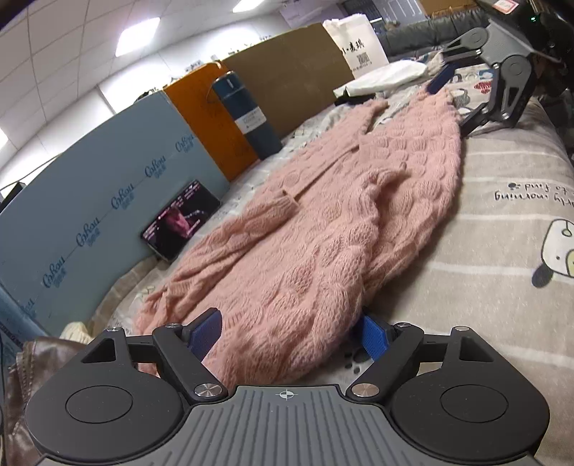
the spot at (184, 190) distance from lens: 46 centimetres.
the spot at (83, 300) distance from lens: 31 centimetres.
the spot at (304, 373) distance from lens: 13 centimetres.
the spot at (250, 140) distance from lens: 56 centimetres.
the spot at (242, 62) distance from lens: 57 centimetres.
